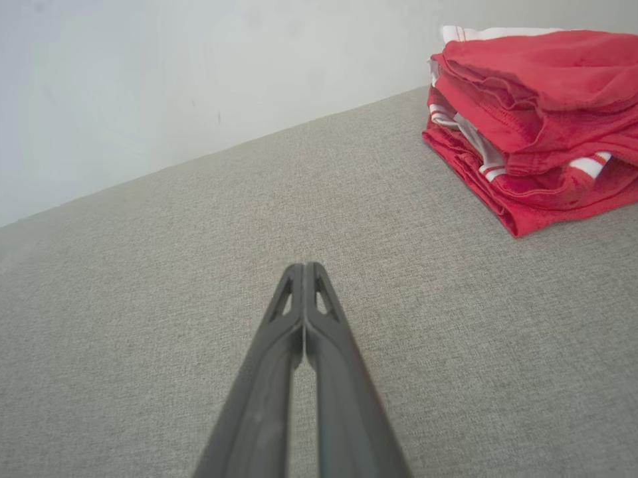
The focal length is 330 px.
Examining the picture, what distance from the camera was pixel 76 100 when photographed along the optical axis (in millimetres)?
581

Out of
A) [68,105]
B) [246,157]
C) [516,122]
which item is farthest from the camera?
[68,105]

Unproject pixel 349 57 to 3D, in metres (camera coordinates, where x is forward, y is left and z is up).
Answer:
(0.584, -0.053, 0.314)

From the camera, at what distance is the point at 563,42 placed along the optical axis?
0.241m

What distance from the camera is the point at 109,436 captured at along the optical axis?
0.568ft

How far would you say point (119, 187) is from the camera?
0.446 m

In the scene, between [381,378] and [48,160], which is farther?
[48,160]

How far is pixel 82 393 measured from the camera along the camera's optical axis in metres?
0.197

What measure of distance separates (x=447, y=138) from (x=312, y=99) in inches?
15.59

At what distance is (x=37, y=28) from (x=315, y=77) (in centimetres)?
45.5

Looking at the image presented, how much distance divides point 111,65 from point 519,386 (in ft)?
2.319

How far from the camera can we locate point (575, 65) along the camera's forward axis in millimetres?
217

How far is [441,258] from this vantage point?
0.661ft

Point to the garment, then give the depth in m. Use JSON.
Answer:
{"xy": [561, 113], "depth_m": 0.175}

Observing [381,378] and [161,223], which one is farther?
[161,223]

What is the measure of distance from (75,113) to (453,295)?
0.714 metres

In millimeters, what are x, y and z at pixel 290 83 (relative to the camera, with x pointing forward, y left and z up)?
(598, 51, 277)

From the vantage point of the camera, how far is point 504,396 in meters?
0.142
